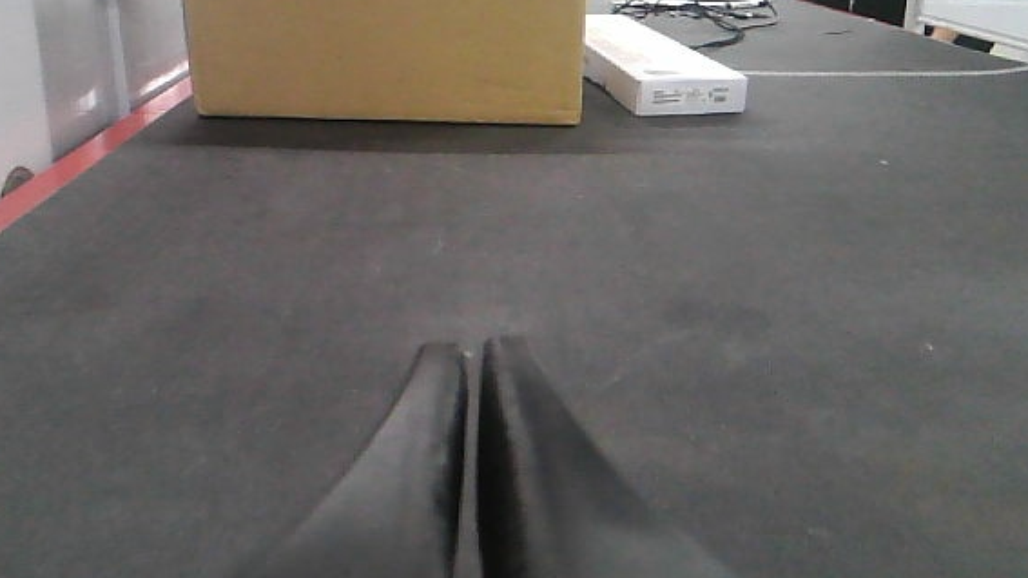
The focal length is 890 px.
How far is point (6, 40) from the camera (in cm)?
84.0
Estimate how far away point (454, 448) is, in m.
0.087
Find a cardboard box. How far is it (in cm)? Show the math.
Pixel: (330, 8)
Edges: (183, 6), (582, 16)
Span in pixels = sqrt((582 - 183)^2 + (16 - 6)^2) = 399 px
Actual span: about 43.6 cm
Depth = focal length * actual span / span in pixels = 890 * 43.6 / 399 = 97.3 cm
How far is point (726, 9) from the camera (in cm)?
200.9
